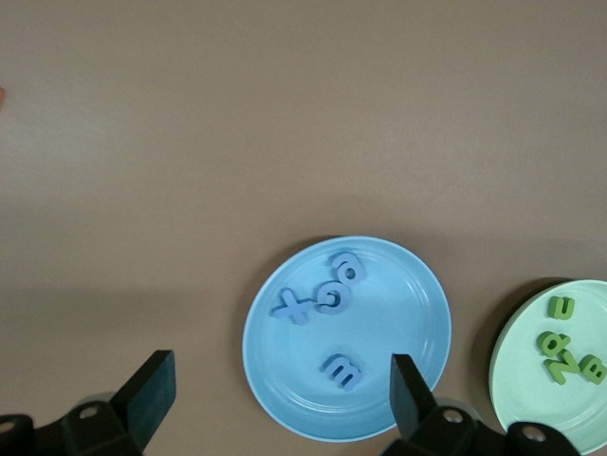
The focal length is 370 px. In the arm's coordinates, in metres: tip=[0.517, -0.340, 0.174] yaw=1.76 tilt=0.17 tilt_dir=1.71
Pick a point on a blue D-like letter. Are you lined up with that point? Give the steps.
Blue D-like letter: at (334, 294)
Spot straight below the gripper: (264, 289)
Gap right in the picture ≈ 0.066 m
Gap up in the picture ≈ -0.016 m
Picture right, in the arm's axes = (cos(yaw), sin(yaw)) = (cos(1.76), sin(1.76)) = (-0.188, 0.982)
Picture up, in the arm's axes = (-sin(yaw), cos(yaw)) = (-0.982, -0.188)
Move = gap right × picture right + gap up × picture up = 0.066 × (-0.188, 0.982) + (-0.016) × (-0.982, -0.188) = (0.003, 0.068) m
Goal = tip + move = (0.517, -0.340) + (0.003, 0.068) = (0.520, -0.272) m
Length of the move = √(0.003² + 0.068²) = 0.068 m
Lined up (within 0.02 m)? 0.068 ≥ 0.02, so no
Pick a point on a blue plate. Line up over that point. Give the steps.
Blue plate: at (395, 311)
Spot straight below the gripper: (264, 289)
Gap right in the picture ≈ 0.127 m
Gap up in the picture ≈ -0.037 m
Picture right, in the arm's axes = (cos(yaw), sin(yaw)) = (cos(1.76), sin(1.76)) = (-0.188, 0.982)
Picture up, in the arm's axes = (-sin(yaw), cos(yaw)) = (-0.982, -0.188)
Move = gap right × picture right + gap up × picture up = 0.127 × (-0.188, 0.982) + (-0.037) × (-0.982, -0.188) = (0.012, 0.132) m
Goal = tip + move = (0.517, -0.340) + (0.012, 0.132) = (0.529, -0.208) m
Length of the move = √(0.012² + 0.132²) = 0.133 m
Lined up before the move (within 0.02 m)? 0.133 ≥ 0.02, so no
